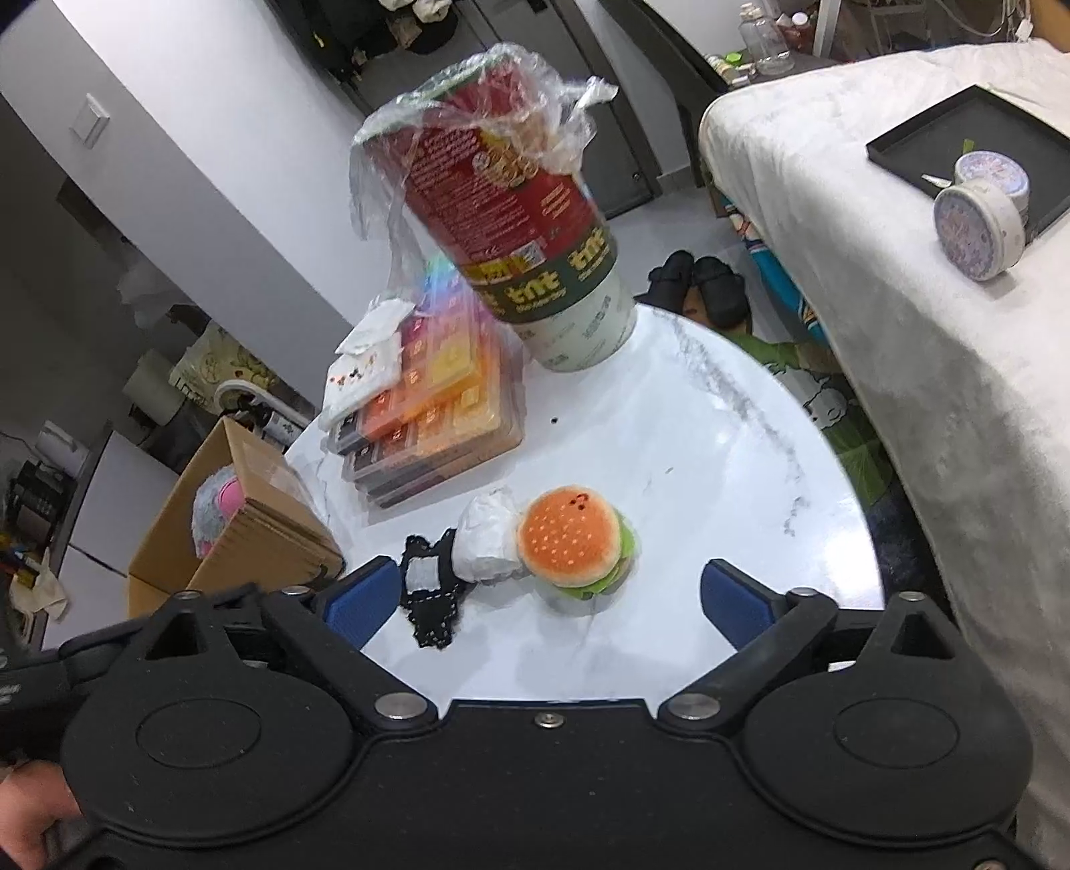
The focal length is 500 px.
the on-screen vertical direction for getting the cardboard box at (273, 545) to the black tray at (927, 143) is up
The vertical direction in the picture that takes the black tray at (927, 143) to the plush hamburger is down.
to get centred horizontally in the frame, the cardboard box at (273, 545) needs to go right.
For the black tray at (927, 143) to get to the cardboard box at (273, 545), it must be dragged across the image to the left.
Carrying the cardboard box at (273, 545) to the plush hamburger means a horizontal move to the right in the frame.
toward the plush hamburger, the camera-relative depth direction for the black tray at (927, 143): closer
With the black tray at (927, 143) as reference, camera depth of the cardboard box at (273, 545): closer.
